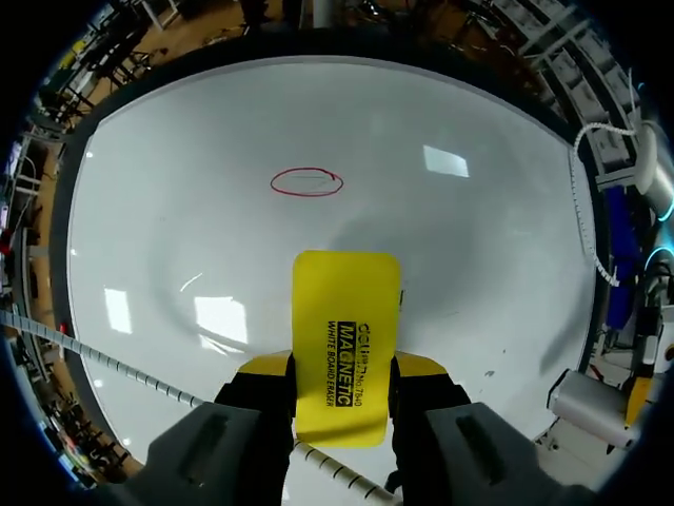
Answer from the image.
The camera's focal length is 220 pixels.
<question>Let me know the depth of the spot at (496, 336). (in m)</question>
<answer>0.173 m</answer>
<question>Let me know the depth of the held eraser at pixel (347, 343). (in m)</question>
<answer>0.087 m</answer>
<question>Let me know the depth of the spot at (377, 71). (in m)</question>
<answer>0.164 m</answer>
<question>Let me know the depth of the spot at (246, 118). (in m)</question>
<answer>0.154 m</answer>
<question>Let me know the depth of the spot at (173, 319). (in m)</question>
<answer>0.146 m</answer>
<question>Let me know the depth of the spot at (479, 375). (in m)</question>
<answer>0.172 m</answer>
